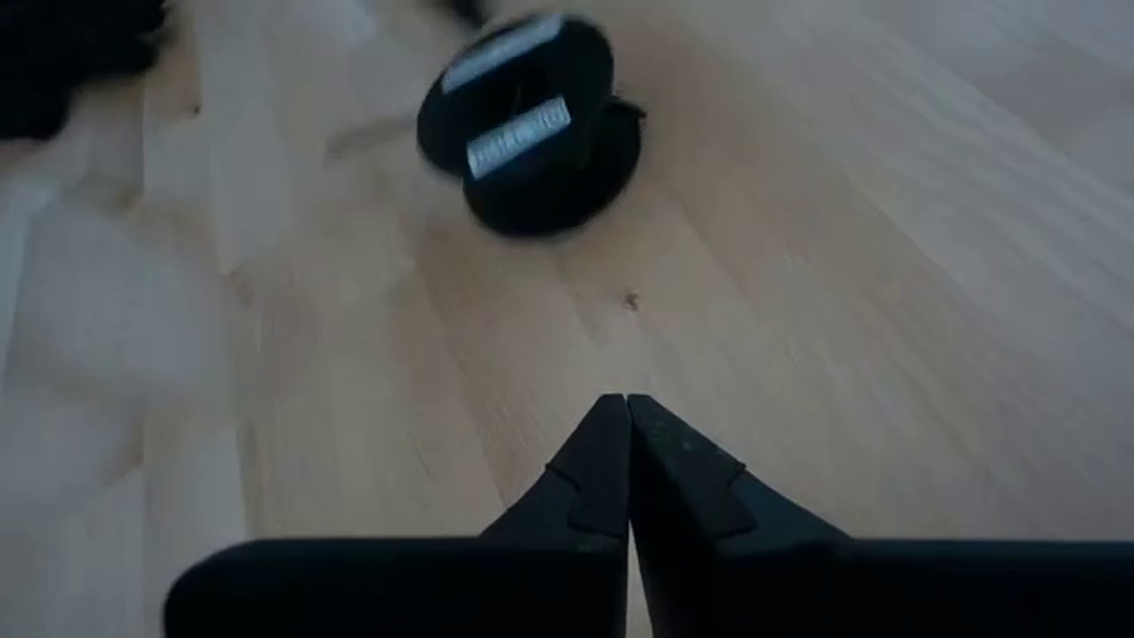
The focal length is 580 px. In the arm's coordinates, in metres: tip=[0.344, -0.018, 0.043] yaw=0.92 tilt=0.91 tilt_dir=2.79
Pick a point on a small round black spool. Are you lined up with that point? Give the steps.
Small round black spool: at (541, 171)
Going straight down, the gripper lands at: (677, 476)
Error right in the image ≈ -0.025 m
Error up in the image ≈ 0.079 m
Image right, in the arm's axes = (cos(yaw), sin(yaw)) = (cos(0.92), sin(0.92)) = (0.606, 0.796)
Image up, in the arm's axes = (-sin(yaw), cos(yaw)) = (-0.796, 0.606)
Move = error right * image right + error up * image up = -0.025 * (0.606, 0.796) + 0.079 * (-0.796, 0.606) = (-0.078, 0.028) m
Goal = tip + move = (0.344, -0.018) + (-0.078, 0.028) = (0.266, 0.010) m
Distance to move = sqrt((-0.078)^2 + 0.028^2) = 0.083 m
Lined up (within 0.02 m)? 0.083 >= 0.02, so no
